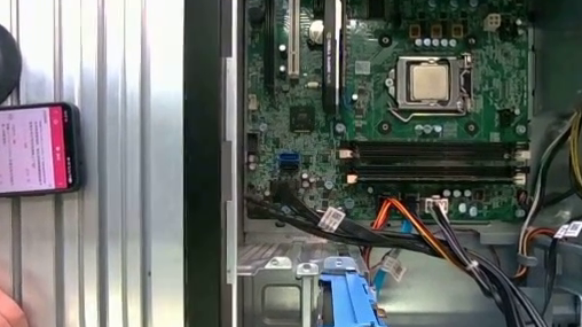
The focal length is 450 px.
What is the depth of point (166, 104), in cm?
40.8
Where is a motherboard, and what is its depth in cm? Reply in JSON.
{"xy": [387, 68], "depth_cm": 39.0}
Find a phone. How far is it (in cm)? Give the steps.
Location: (21, 150)
Endpoints: (17, 105), (23, 196)
Size in pixels = √((23 - 17)² + (196 - 105)²) = 91 px
Physical size ≈ 8.0 cm
Distance = focal length × physical size / size in pixels = 450 × 8.0 / 91 = 39.6 cm
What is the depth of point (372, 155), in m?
0.383
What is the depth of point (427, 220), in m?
0.384
